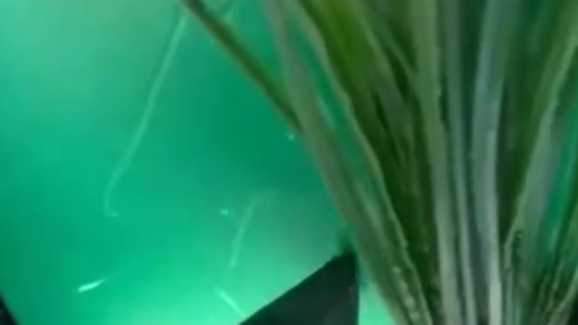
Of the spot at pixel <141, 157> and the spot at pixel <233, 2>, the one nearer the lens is the spot at pixel <233, 2>.
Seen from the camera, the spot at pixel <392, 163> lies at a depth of 90 mm.
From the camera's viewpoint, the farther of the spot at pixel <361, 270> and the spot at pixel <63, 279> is the spot at pixel <63, 279>.
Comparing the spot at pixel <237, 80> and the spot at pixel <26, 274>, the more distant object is the spot at pixel <26, 274>.
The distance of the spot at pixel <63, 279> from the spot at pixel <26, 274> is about 8 mm.
